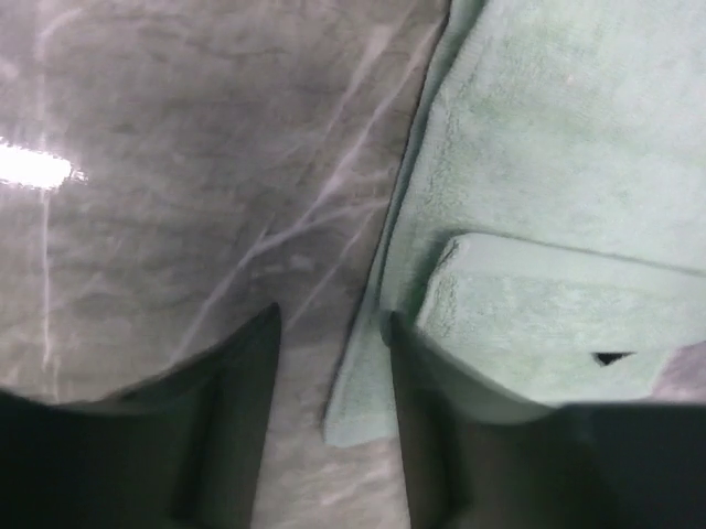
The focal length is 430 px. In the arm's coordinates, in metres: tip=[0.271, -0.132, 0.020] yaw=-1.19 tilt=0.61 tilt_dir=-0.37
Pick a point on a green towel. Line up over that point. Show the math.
Green towel: at (565, 140)
Where the gripper would land: (321, 302)
Error right in the picture ≈ 0.096 m
Error up in the picture ≈ 0.054 m
Picture right, in the arm's axes = (cos(yaw), sin(yaw)) = (cos(-1.19), sin(-1.19)) = (0.372, -0.928)
Picture up, in the arm's axes = (-sin(yaw), cos(yaw)) = (0.928, 0.372)
Move = error right × picture right + error up × picture up = 0.096 × (0.372, -0.928) + 0.054 × (0.928, 0.372) = (0.086, -0.069) m
New position = tip + move = (0.271, -0.132) + (0.086, -0.069) = (0.357, -0.201) m
Length of the move = √(0.086² + (-0.069)²) = 0.110 m
Already lined up (within 0.02 m)? 0.110 ≥ 0.02, so no
